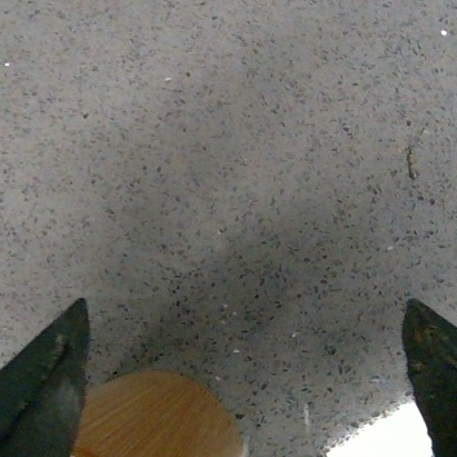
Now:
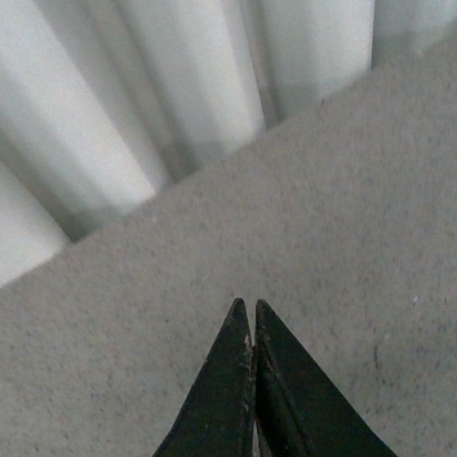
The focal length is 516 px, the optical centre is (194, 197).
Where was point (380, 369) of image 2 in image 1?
[414, 180]
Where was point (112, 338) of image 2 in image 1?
[0, 145]
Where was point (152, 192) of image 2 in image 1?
out of view
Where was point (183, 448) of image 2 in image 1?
on the gripper
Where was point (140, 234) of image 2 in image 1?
out of view
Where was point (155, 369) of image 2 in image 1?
[69, 188]
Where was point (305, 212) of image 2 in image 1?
out of view
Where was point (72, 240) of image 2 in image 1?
out of view
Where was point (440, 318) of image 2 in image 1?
out of view
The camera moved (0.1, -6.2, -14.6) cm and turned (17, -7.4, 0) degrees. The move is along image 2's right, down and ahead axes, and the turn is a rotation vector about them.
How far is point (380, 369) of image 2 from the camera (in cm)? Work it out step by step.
In image 1: (414, 180)
Lens distortion: small
Corrected for the turn = (414, 180) rotated by (-17, 7.4, 0) degrees = (508, 341)
Disparity in x = 508 - 380 = 128 px
Pixels from centre = 508 - 194 = 314 px
Depth = (focal length * move right - pixels from centre * move ahead) / disparity = (516 * 0.1 - 314 * (-14.6)) / 128 = (51.6 - (-4584.4)) / 128 = 4636 / 128 = 36.2 cm
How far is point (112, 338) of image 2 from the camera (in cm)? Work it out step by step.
In image 1: (0, 145)
Lens distortion: small
Corrected for the turn = (0, 145) rotated by (-17, 7.4, 0) degrees = (71, 299)
Disparity in x = 71 - 112 = -41 px
Pixels from centre = 71 - 194 = -123 px
Depth = (focal length * move right - pixels from centre * move ahead) / disparity = (516 * 0.1 - (-123) * (-14.6)) / (-41) = (51.6 - 1795.8) / (-41) = -1744.2 / (-41) = 42.5 cm
